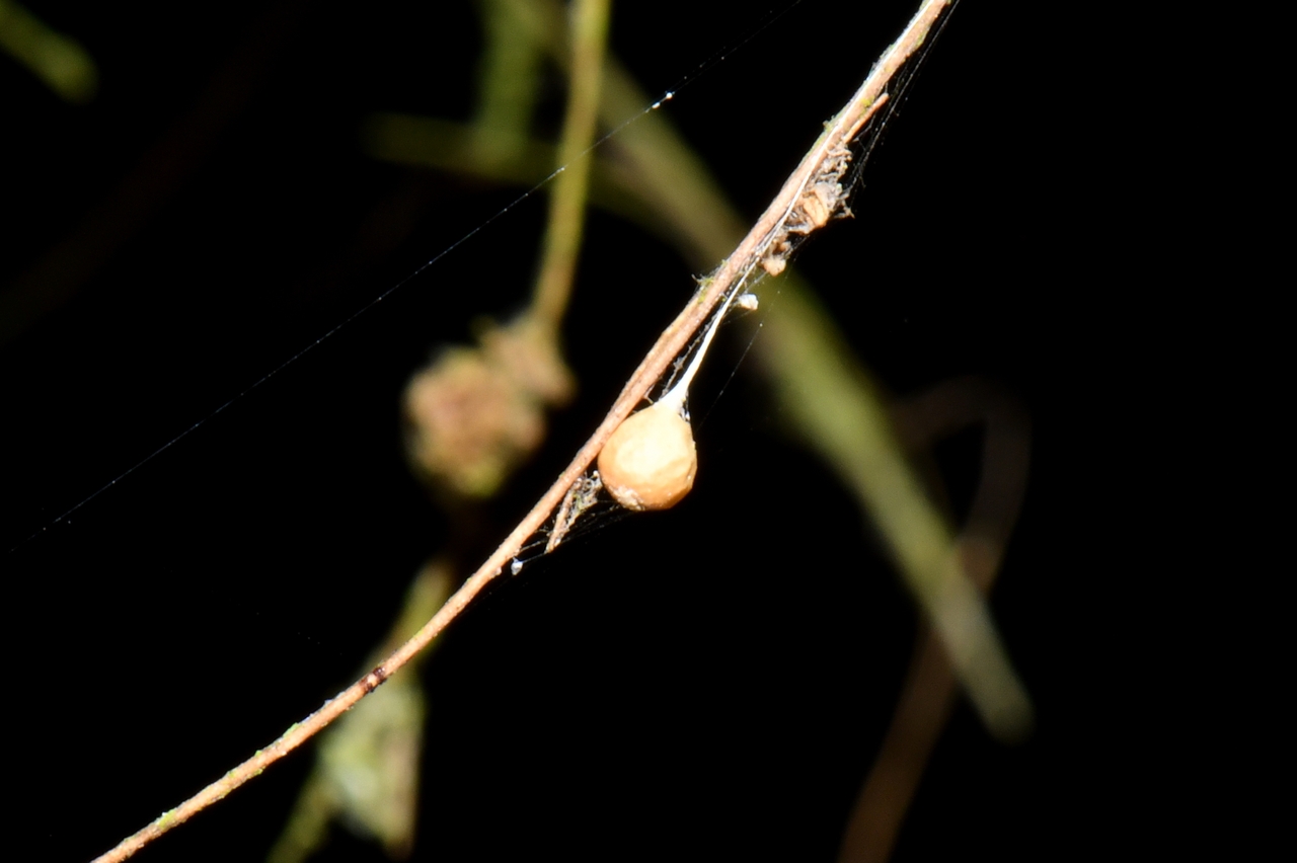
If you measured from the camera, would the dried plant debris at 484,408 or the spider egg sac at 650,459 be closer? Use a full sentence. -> Of the dried plant debris at 484,408 and the spider egg sac at 650,459, the camera is closer to the spider egg sac.
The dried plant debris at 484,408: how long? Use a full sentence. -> The longest measurement of the dried plant debris at 484,408 is around 1 centimeter.
